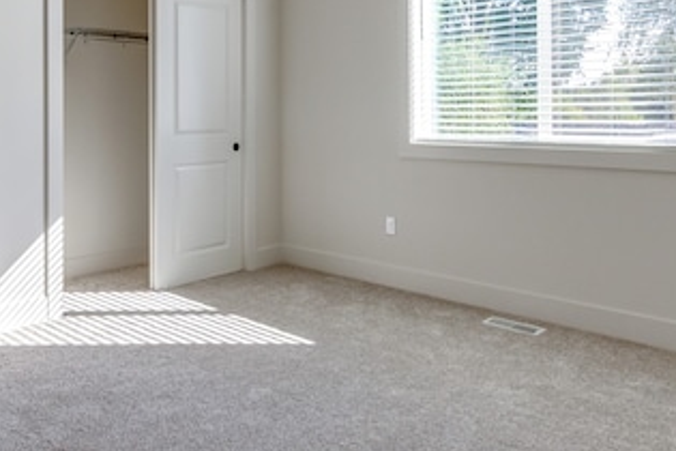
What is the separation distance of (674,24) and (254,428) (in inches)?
109

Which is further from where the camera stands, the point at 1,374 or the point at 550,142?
the point at 550,142

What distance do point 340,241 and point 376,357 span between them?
68.2 inches

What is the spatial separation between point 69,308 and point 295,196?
1.92 metres

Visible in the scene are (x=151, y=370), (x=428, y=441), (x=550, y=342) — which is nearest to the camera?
(x=428, y=441)

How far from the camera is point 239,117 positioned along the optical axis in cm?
498

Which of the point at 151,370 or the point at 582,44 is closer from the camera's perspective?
the point at 151,370

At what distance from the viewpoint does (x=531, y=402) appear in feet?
9.88

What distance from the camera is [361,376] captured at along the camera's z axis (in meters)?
3.19

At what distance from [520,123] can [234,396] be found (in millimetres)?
2344

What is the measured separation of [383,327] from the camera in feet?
12.9

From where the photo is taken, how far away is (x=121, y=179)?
5.26 metres

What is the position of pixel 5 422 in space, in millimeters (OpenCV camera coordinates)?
(-1256, 738, 2553)

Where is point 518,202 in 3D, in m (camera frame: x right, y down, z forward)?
(1.02, -0.15, 4.18)

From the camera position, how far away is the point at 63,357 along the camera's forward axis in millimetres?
3265

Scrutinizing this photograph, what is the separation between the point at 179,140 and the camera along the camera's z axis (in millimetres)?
4574

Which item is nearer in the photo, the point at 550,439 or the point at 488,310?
the point at 550,439

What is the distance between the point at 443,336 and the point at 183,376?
1.43 m

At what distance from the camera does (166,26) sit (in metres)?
4.34

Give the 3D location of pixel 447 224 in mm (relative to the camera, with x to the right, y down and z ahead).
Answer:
(663, -24, 4505)

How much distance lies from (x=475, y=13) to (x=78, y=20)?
2826 mm

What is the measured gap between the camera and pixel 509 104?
421 centimetres

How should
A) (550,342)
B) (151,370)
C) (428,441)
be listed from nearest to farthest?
(428,441), (151,370), (550,342)
